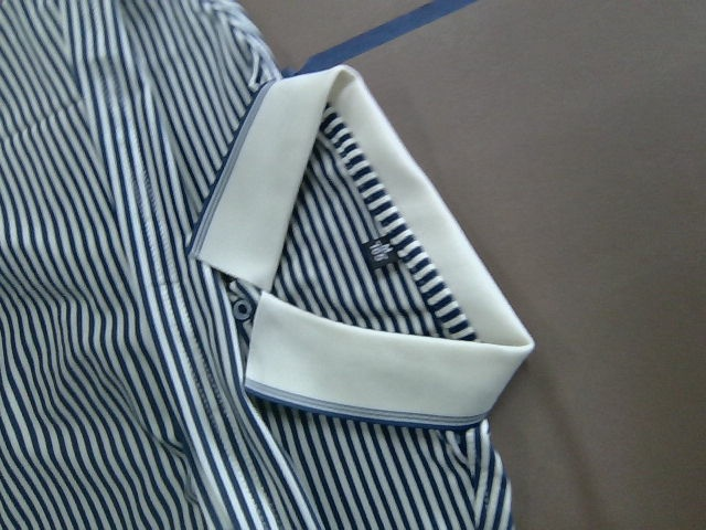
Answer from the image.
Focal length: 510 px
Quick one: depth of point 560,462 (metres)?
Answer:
0.228 m.
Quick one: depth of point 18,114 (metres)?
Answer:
0.287 m.
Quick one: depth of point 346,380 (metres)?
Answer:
0.236 m.
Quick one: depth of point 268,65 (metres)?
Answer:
0.261 m.
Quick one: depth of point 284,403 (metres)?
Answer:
0.239 m.
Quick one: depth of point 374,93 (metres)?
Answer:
0.259 m.
